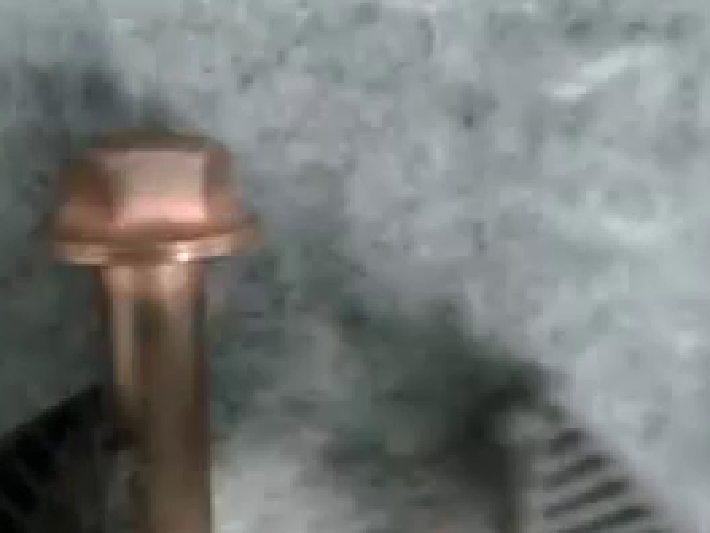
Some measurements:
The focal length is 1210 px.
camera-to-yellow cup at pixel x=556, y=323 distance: Yellow cup not visible.
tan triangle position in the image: No tan triangle visible.
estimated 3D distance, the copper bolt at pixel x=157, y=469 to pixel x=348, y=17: 1.9 inches.
